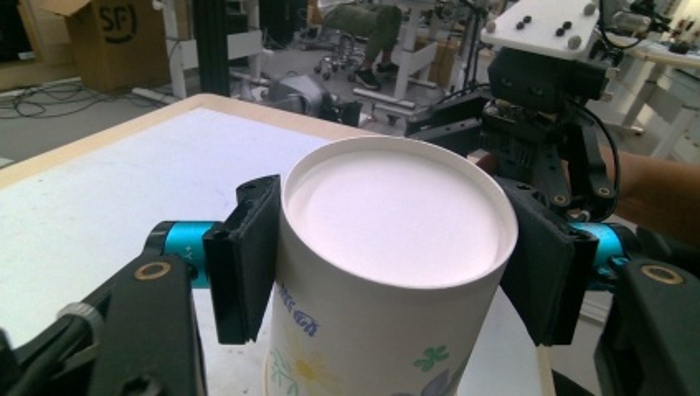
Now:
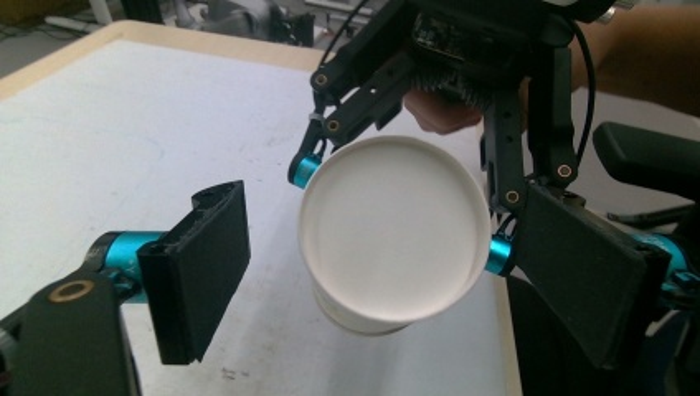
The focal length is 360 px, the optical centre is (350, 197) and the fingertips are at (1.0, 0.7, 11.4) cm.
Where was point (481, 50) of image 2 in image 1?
[528, 118]
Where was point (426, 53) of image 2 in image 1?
[490, 120]
